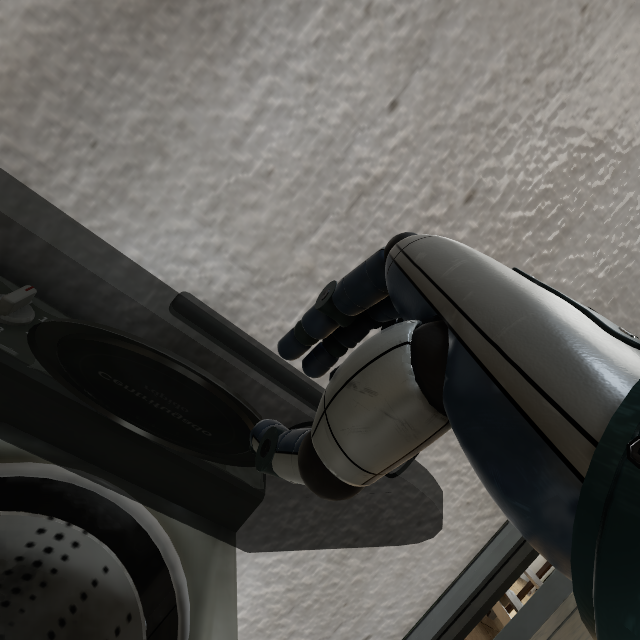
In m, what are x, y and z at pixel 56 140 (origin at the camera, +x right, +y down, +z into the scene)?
(-0.277, -0.189, 0.383)

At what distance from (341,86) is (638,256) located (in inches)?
20.61

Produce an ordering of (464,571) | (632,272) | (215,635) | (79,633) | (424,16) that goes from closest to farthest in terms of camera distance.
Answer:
(215,635) < (79,633) < (424,16) < (632,272) < (464,571)

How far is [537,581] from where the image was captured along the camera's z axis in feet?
7.889

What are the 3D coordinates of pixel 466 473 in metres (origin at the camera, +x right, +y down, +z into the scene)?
(0.240, 0.252, 0.596)

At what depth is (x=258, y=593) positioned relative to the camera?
566mm

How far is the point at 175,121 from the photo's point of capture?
40.1cm

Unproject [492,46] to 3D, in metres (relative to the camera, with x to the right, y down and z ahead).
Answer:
(0.214, -0.340, 0.452)

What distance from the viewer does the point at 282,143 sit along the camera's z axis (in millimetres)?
428

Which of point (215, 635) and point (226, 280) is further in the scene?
point (226, 280)

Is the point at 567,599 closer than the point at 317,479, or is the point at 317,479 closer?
the point at 317,479

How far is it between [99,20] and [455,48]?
15.62 inches

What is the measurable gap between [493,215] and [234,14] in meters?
0.395

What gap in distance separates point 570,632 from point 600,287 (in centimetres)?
76.7

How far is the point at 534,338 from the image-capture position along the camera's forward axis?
0.064 meters

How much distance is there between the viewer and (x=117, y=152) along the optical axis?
0.397 metres

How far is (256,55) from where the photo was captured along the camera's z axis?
1.322ft

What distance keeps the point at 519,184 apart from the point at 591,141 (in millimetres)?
122

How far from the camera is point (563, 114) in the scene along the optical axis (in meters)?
0.491

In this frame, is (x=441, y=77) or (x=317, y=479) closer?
(x=317, y=479)

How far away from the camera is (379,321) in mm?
175

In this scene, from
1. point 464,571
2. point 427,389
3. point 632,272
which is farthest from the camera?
point 464,571

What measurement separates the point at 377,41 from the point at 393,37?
0.067 feet
